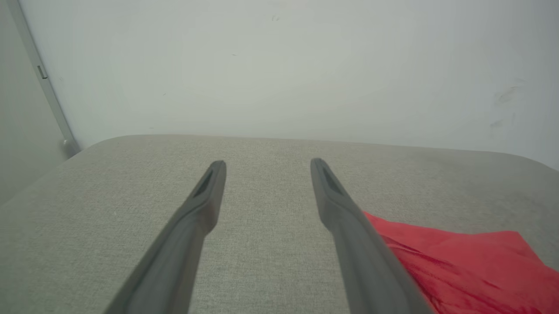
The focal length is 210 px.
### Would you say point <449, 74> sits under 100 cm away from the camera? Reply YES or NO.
YES

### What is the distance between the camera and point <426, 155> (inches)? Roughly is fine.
18

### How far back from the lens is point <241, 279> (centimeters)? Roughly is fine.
21

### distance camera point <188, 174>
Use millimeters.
347

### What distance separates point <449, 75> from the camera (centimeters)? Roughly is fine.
61

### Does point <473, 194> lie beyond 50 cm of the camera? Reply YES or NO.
NO

